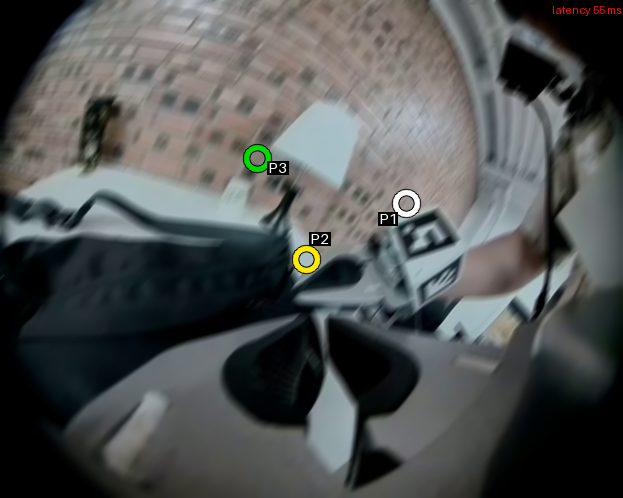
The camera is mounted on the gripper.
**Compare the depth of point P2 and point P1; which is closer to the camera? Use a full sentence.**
Between point P2 and point P1, the one more in the foreground is point P2.

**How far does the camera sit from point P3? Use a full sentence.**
Along the camera's viewing axis, point P3 is 40.1 cm out.

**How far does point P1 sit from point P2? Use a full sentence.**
Measured point to point, point P2 and point P1 are 83.1 cm apart.

